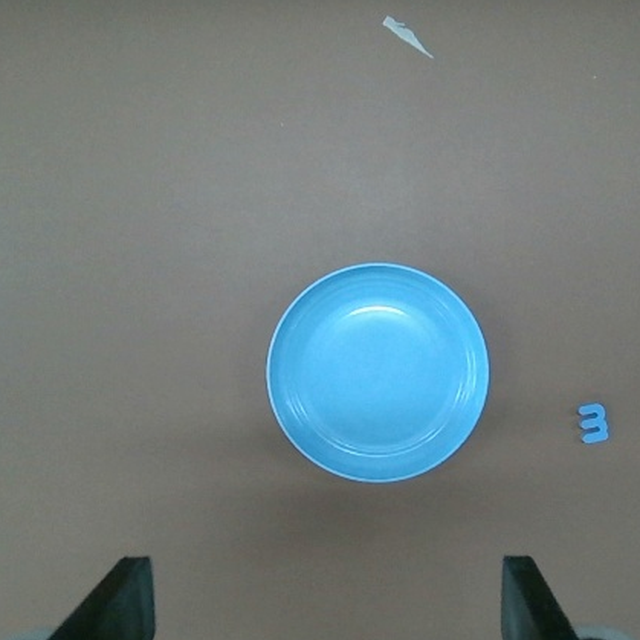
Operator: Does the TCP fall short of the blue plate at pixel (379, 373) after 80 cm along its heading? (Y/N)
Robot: N
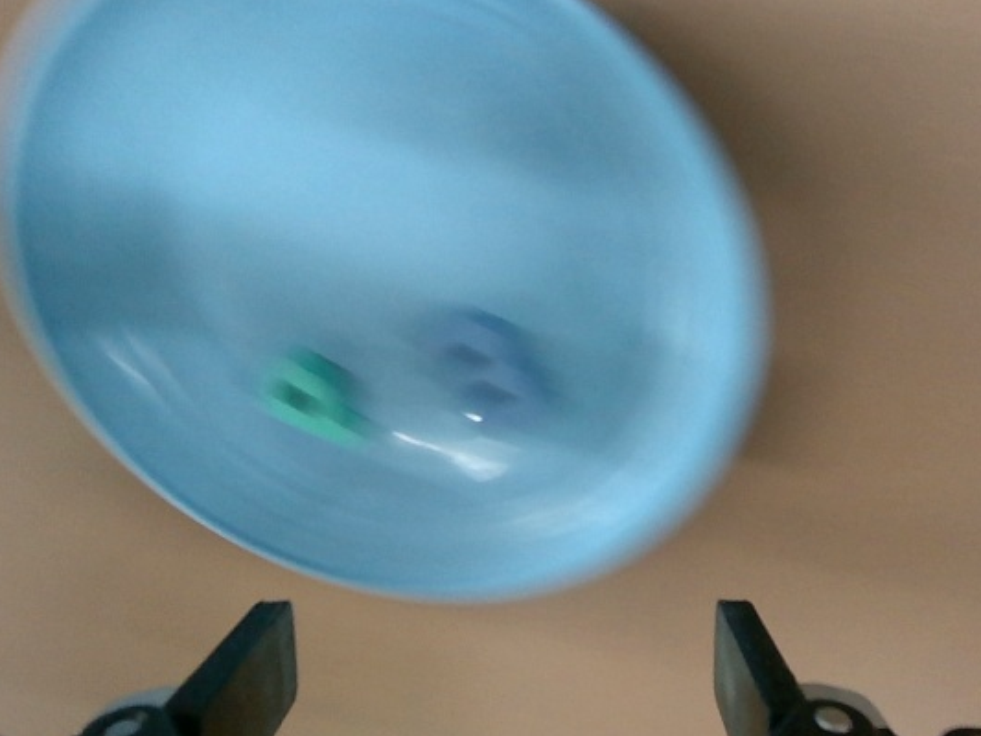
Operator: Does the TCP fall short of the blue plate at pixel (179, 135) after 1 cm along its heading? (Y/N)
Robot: Y
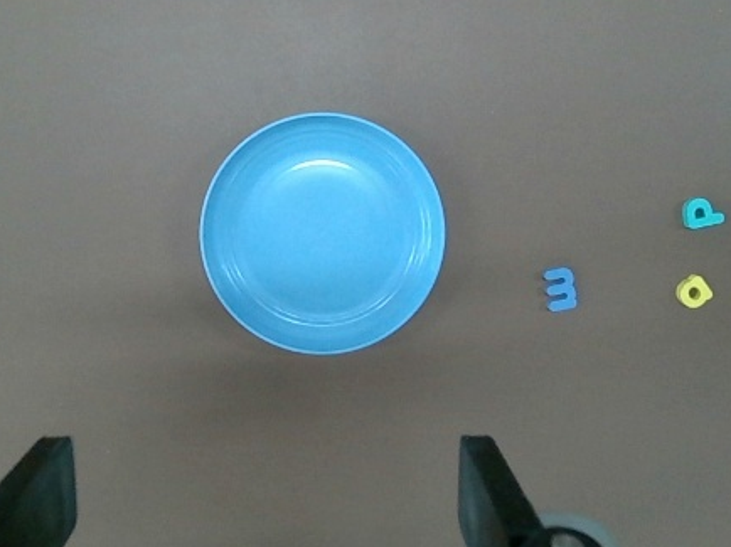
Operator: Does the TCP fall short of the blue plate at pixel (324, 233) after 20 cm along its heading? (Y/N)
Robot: Y
